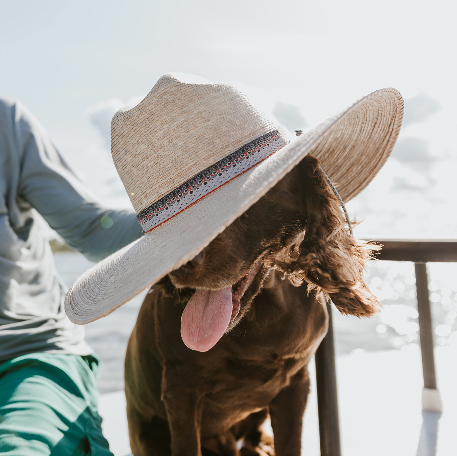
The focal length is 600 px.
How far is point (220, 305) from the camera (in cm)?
70.0
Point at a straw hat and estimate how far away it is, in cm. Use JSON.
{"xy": [215, 173], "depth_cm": 62.2}
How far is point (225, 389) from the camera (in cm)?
81.0
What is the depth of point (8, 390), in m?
0.780
